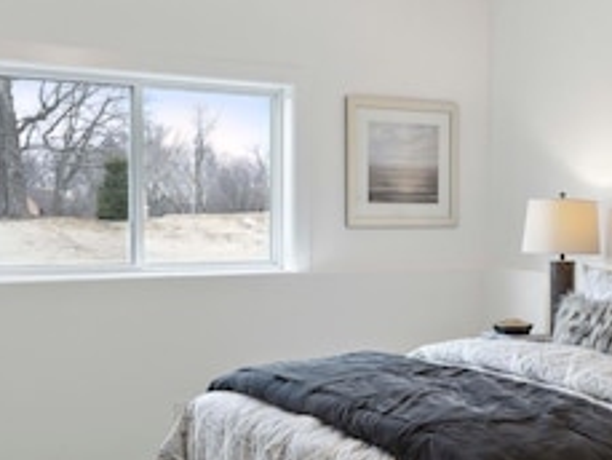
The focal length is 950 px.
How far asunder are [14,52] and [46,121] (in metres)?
0.35

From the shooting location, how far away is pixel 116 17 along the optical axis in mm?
4384

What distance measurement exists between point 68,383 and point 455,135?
232cm

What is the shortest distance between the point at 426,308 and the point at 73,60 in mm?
2067

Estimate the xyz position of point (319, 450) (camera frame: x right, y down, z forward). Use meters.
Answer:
(0.04, 0.55, 2.39)

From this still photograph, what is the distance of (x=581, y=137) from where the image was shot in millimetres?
4472

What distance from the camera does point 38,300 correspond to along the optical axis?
4165mm

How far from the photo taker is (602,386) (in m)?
2.67

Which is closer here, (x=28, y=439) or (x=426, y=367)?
(x=426, y=367)

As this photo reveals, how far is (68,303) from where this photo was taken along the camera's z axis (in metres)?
4.22

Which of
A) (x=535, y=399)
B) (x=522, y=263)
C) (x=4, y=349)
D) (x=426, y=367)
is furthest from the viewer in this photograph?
(x=522, y=263)

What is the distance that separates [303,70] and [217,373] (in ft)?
4.98

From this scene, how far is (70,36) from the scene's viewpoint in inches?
170

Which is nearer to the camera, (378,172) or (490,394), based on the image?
(490,394)

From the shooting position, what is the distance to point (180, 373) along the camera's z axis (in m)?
4.42

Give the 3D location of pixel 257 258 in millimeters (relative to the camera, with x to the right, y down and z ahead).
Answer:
(-222, 141, 4845)

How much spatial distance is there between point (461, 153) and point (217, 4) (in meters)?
1.50

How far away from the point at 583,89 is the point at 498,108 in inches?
28.0

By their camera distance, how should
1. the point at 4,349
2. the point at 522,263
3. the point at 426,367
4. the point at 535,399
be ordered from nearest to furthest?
the point at 535,399, the point at 426,367, the point at 4,349, the point at 522,263

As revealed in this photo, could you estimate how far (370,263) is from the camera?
4.92 metres

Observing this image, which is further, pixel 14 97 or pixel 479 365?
pixel 14 97

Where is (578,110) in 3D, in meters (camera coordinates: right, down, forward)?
(1.33, -0.58, 4.49)

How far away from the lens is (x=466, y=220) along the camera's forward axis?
17.0ft
